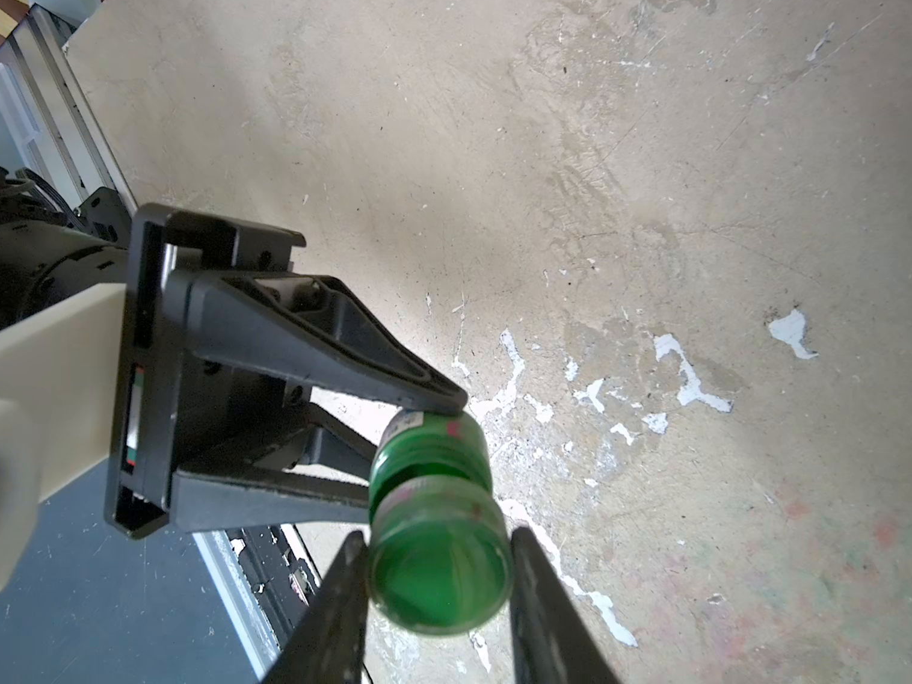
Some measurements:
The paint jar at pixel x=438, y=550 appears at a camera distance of 0.084 m.
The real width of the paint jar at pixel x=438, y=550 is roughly 0.029 m.
